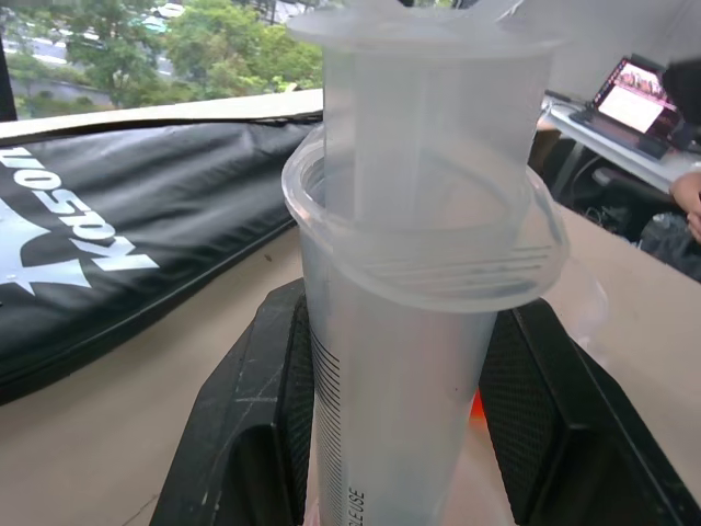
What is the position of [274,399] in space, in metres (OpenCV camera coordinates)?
(-0.011, 0.018, 0.061)

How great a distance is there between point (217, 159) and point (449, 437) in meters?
0.349

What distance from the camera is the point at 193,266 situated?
285 mm

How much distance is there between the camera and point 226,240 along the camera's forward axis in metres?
0.313

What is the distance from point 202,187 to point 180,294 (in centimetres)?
11.1

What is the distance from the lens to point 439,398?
0.078m

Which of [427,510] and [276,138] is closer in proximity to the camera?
[427,510]

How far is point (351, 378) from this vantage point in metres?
0.077

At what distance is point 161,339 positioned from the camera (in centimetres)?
25.4

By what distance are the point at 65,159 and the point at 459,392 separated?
348 mm

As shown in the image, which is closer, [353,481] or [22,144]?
[353,481]

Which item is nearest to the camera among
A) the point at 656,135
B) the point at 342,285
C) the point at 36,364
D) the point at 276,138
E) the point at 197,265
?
the point at 342,285

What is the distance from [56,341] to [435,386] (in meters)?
0.217

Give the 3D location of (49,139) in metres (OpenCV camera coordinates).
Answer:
(-0.234, -0.100, 0.332)

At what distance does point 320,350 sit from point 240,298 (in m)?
0.226

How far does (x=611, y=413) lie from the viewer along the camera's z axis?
61 mm

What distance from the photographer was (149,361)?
24.2 cm

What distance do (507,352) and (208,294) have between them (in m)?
0.246

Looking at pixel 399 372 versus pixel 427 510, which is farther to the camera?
pixel 427 510

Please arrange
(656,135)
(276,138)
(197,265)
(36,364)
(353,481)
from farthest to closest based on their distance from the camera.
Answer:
(656,135)
(276,138)
(197,265)
(36,364)
(353,481)

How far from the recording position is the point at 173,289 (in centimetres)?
26.9

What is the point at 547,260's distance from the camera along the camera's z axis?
0.223 feet

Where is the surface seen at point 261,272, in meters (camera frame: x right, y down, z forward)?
(-0.067, 0.002, 0.318)
